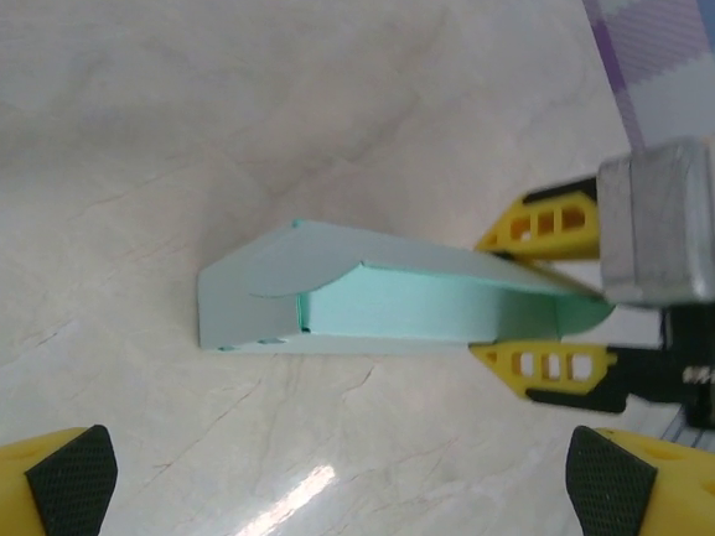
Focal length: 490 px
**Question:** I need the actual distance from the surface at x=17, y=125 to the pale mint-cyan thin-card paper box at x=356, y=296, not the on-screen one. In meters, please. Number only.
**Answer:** 0.172

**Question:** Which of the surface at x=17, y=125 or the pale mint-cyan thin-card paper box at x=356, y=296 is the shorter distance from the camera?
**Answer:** pale mint-cyan thin-card paper box at x=356, y=296

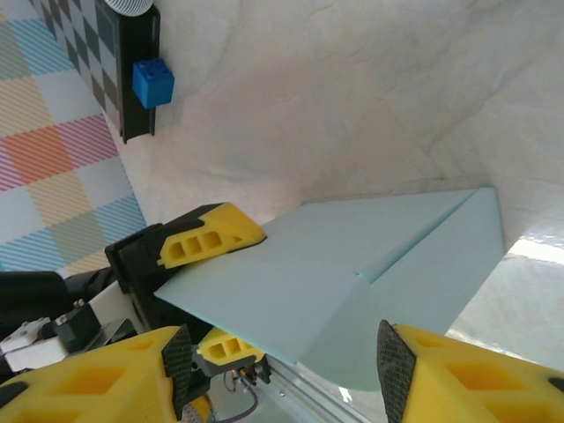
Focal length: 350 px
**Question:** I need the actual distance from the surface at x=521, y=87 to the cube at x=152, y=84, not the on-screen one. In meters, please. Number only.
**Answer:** 0.333

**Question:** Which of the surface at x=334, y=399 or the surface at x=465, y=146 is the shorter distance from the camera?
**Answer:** surface at x=465, y=146

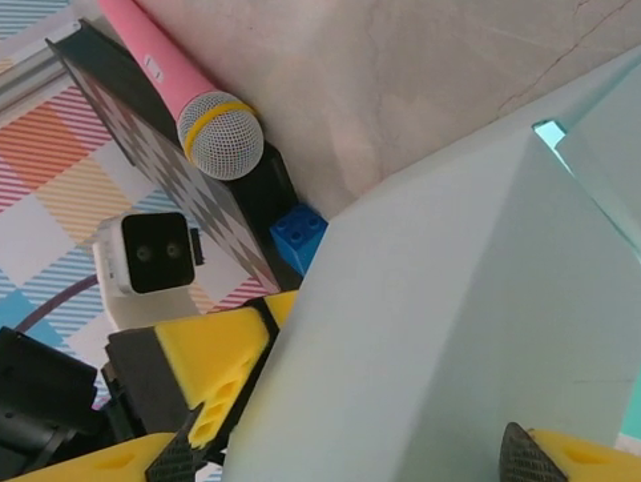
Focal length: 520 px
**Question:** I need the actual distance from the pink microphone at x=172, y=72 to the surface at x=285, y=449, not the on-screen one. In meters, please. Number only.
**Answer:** 0.277

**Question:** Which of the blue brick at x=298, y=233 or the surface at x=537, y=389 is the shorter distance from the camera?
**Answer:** surface at x=537, y=389

